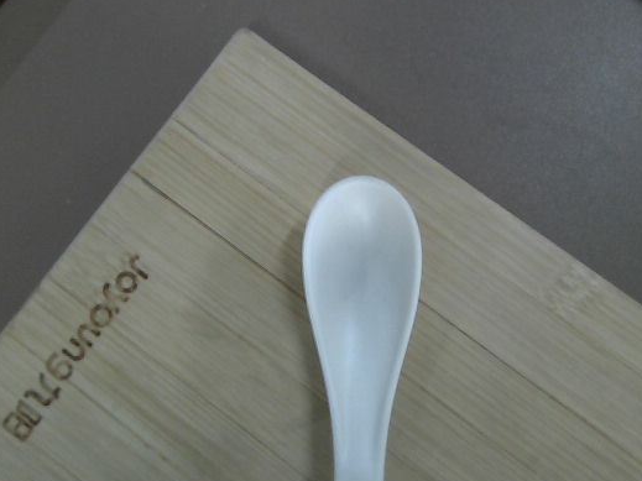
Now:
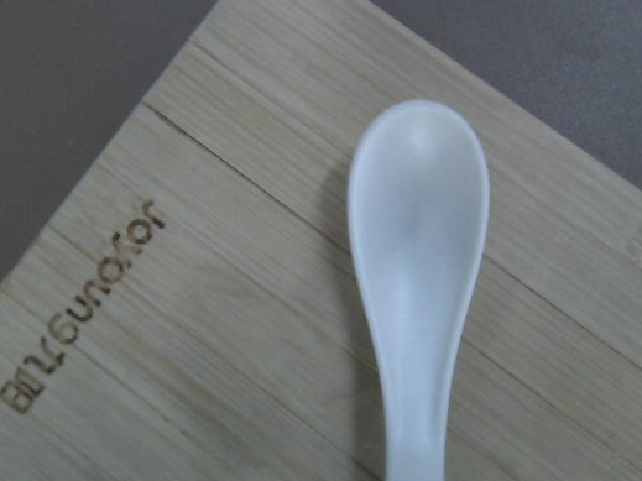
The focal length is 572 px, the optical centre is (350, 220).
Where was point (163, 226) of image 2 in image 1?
[147, 278]
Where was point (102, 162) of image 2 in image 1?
[95, 222]
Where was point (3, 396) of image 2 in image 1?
[6, 425]
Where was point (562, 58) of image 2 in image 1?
[495, 129]
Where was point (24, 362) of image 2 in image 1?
[24, 396]
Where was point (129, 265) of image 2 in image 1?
[117, 311]
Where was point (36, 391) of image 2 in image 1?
[35, 421]
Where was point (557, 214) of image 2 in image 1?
[486, 267]
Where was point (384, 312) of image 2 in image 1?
[333, 353]
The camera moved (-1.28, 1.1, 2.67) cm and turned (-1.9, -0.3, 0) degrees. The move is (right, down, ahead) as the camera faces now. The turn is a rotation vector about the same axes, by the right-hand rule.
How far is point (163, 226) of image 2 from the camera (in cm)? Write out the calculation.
In image 1: (147, 278)
Lens distortion: small
With the camera's turn undone = (147, 278) rotated by (1.9, 0.3, 0) degrees = (151, 259)
Parallax in y = 259 - 226 = 33 px
Pixels from centre = 259 - 220 = 39 px
Depth = (focal length * move down - pixels from centre * move ahead) / parallax = (572 * 1.1 - 39 * 2.67) / 33 = (629.2 - 104.13) / 33 = 525.07 / 33 = 15.9 cm
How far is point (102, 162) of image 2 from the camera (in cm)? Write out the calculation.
In image 1: (95, 222)
Lens distortion: small
With the camera's turn undone = (95, 222) rotated by (1.9, 0.3, 0) degrees = (98, 203)
Parallax in y = 203 - 162 = 41 px
Pixels from centre = 203 - 220 = -17 px
Depth = (focal length * move down - pixels from centre * move ahead) / parallax = (572 * 1.1 - (-17) * 2.67) / 41 = (629.2 - (-45.39)) / 41 = 674.59 / 41 = 16.5 cm
